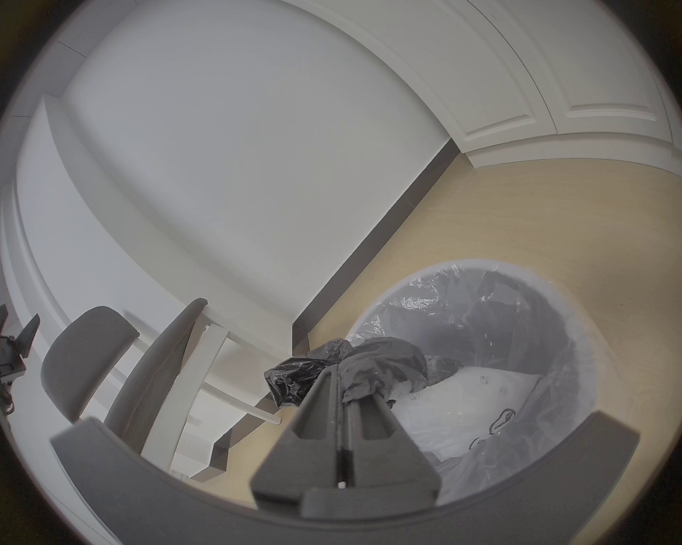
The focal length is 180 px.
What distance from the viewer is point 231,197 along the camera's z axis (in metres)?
0.632

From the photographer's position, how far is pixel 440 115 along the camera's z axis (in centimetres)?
50.4

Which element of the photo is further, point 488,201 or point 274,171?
point 274,171

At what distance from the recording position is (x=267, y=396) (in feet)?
1.930

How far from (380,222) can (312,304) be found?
0.489m

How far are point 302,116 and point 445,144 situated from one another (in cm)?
73.0

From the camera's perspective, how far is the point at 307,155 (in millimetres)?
656

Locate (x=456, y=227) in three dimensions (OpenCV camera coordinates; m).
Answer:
(0.374, -0.149, 0.529)

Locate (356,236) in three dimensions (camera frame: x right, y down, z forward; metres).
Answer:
(0.068, -0.164, 0.801)

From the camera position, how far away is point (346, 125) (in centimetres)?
64.8

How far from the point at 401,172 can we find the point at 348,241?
411 millimetres

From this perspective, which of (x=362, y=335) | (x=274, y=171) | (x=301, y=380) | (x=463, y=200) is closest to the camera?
(x=301, y=380)

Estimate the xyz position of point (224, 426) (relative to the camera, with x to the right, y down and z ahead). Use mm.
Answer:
(-548, 722, 613)

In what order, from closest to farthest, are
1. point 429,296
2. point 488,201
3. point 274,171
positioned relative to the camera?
1. point 429,296
2. point 488,201
3. point 274,171

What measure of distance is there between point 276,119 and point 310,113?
0.465ft

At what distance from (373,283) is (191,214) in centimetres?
80.0

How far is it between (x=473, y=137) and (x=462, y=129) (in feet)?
0.165

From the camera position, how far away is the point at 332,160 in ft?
2.237

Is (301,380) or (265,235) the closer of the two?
(301,380)

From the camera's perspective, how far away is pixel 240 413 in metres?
0.602

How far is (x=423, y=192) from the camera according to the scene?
0.812 metres

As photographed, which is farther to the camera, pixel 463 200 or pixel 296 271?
pixel 296 271

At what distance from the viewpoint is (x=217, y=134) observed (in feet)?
1.771
